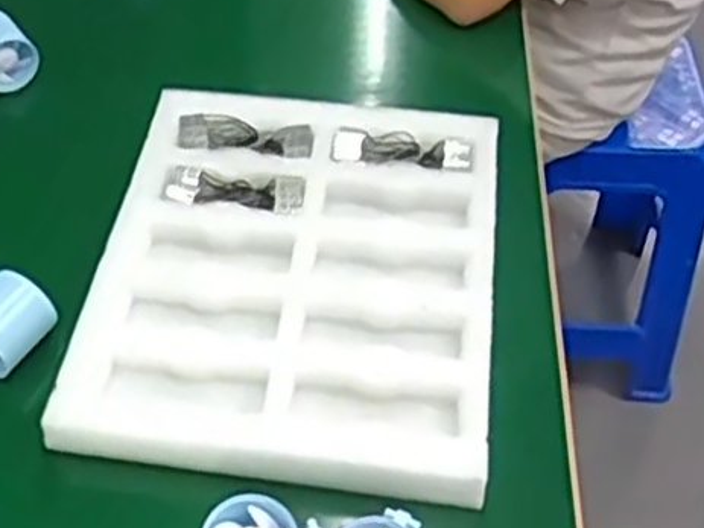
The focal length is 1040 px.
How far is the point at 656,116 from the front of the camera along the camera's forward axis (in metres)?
1.371

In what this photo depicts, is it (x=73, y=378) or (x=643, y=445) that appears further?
(x=643, y=445)

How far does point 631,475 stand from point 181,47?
1.059 m

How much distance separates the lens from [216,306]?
0.741 m

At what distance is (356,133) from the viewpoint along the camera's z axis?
2.792ft

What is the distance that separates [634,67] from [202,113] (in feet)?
1.968

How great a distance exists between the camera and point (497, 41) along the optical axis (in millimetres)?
1020

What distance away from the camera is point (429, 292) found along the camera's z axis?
0.748m

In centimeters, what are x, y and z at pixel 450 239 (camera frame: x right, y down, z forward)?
(7.3, -1.8, 77.5)

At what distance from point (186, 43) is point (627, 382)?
2.952 ft

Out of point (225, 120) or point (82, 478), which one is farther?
point (225, 120)

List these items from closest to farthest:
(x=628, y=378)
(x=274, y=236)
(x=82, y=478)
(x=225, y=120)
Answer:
(x=82, y=478) → (x=274, y=236) → (x=225, y=120) → (x=628, y=378)

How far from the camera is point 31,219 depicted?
0.951 metres

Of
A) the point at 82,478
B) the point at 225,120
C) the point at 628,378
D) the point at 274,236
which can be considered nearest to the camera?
the point at 82,478

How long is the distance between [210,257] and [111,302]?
0.261 ft

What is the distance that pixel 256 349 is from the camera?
0.707 m

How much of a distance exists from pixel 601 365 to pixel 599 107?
20.68 inches

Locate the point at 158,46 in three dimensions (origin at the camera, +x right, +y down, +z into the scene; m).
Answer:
(-0.209, -0.236, 1.118)

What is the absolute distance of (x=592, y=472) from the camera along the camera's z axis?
68.31 inches

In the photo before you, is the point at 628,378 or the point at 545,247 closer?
the point at 545,247

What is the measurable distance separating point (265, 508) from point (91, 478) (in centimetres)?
13.6

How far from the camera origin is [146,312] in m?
0.738

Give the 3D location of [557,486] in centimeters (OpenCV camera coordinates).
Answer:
(13.1, 14.2, 67.7)
